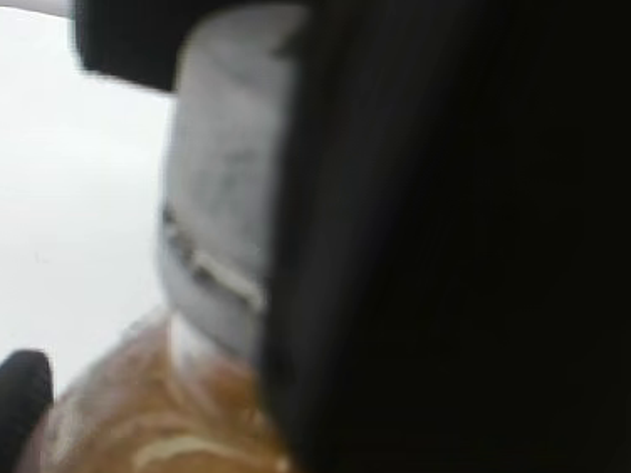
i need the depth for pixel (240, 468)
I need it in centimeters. 7.6 centimeters
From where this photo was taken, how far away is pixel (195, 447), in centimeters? 7.8 centimeters
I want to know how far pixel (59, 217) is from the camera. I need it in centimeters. 42.4 centimeters
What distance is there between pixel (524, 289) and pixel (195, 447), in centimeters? 3.7 centimeters
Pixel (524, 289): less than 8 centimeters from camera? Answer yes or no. Yes
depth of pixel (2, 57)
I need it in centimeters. 61.0 centimeters
